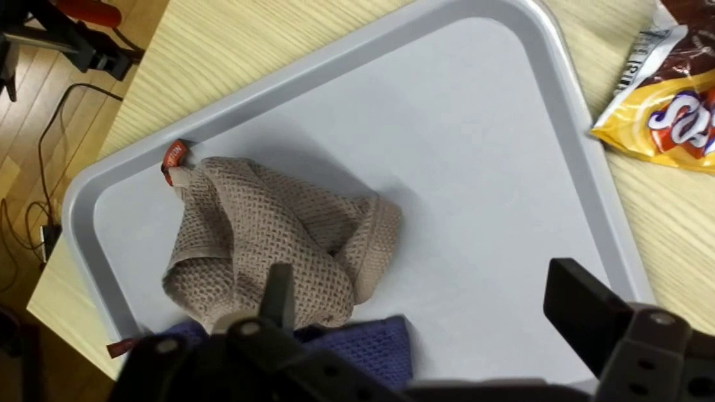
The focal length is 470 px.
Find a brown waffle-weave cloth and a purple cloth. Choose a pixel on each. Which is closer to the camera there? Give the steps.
Brown waffle-weave cloth: at (277, 225), depth: about 29.1 cm
Purple cloth: at (379, 350), depth: about 35.3 cm
Comparison: 29.1 < 35.3
Answer: brown waffle-weave cloth
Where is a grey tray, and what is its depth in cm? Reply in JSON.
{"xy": [463, 161], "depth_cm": 32.6}
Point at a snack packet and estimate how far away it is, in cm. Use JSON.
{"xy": [678, 109], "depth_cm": 26.9}
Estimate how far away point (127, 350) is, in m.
0.41
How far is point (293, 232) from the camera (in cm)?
29.1
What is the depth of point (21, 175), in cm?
135.3
